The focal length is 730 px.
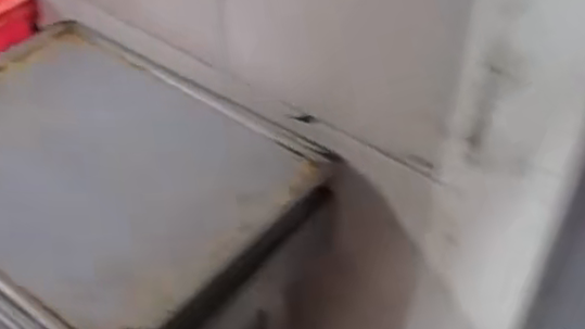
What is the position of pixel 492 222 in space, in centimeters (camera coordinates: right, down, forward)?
(21.2, 6.1, 77.3)

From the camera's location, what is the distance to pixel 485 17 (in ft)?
2.061

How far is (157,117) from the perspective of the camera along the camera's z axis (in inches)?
36.59

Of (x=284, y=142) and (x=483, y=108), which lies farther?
(x=284, y=142)

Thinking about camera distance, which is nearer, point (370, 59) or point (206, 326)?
point (206, 326)

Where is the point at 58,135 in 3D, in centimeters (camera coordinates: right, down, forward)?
(-29.3, -3.7, 93.3)

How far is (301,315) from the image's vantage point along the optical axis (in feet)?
3.604

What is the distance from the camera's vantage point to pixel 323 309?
1.079 meters

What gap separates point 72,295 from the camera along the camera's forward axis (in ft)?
2.386

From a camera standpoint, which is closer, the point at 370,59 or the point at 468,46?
the point at 468,46

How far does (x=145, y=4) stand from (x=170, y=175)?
48.7 cm

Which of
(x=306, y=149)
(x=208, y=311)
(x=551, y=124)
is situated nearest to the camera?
(x=551, y=124)

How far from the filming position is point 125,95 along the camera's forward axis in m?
0.956

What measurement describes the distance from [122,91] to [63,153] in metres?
0.110

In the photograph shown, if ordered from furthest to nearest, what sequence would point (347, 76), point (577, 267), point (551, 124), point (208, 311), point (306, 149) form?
point (347, 76) → point (306, 149) → point (208, 311) → point (551, 124) → point (577, 267)

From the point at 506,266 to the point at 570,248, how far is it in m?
0.251

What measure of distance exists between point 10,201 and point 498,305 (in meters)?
0.569

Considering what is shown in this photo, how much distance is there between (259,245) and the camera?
777 millimetres

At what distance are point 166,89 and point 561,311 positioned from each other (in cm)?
56.6

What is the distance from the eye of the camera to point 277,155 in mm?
855

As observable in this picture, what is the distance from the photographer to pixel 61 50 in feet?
3.278

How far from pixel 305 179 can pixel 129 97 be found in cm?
28.2

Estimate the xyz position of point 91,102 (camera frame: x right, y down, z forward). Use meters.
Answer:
(-0.258, -0.080, 0.955)
